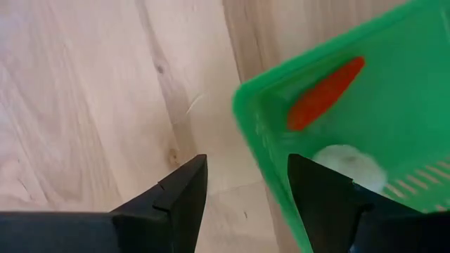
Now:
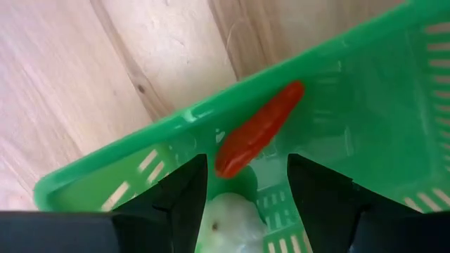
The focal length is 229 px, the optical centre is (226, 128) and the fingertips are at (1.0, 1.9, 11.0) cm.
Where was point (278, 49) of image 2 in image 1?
[271, 54]
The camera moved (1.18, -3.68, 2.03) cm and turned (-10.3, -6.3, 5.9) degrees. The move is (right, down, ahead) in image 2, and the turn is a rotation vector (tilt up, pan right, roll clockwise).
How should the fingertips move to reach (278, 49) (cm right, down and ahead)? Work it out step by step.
Match in image 1: (271, 54)
Lens distortion: small
With the camera's turn undone = (271, 54) rotated by (10.3, 6.3, -5.9) degrees = (292, -4)
Shift in y = -4 - 49 = -53 px
Pixels from centre = -4 - 128 = -132 px
Depth = (focal length · move down - pixels from centre · move ahead) / shift = (229 · (-3.68) - (-132) · 2.03) / (-53) = (-842.72 - (-267.96)) / (-53) = -574.76 / (-53) = 10.8 cm
Right of the camera = (x - centre x) · depth / focal length = (278 - 226) · 10.8 / 229 = 2.5 cm
Down from the camera = (y - centre y) · depth / focal length = (49 - 128) · 10.8 / 229 = -3.7 cm
From the fingertips = (right, down, depth) - fingertips = (2.5, -3.7, 10.8) - (1.0, 1.9, 11.0) = (1.5, -5.6, -0.2) cm
Would closing now pinch that exact spot? no
